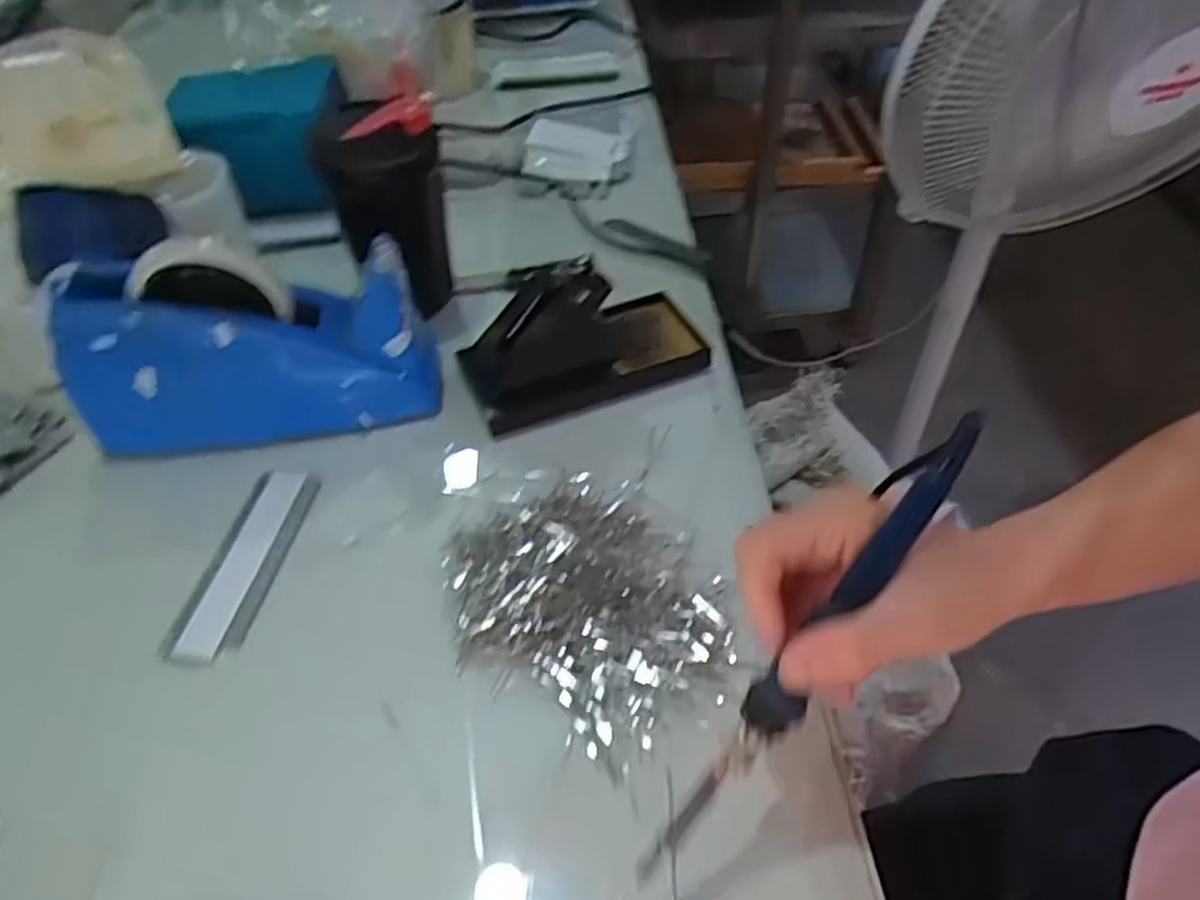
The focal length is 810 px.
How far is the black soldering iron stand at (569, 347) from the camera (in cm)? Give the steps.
Edge pixels: (463, 374), (678, 308)
True span ≈ 14.7 cm
Apparent span = sqrt((678 - 463)^2 + (374 - 308)^2) = 225 px
Distance = focal length * true span / apparent span = 810 * 14.7 / 225 = 52.9 cm
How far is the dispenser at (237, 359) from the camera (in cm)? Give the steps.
Edge pixels: (55, 369), (436, 337)
True span ≈ 23.6 cm
Apparent span = sqrt((436 - 55)^2 + (369 - 337)^2) = 382 px
Distance = focal length * true span / apparent span = 810 * 23.6 / 382 = 50.0 cm
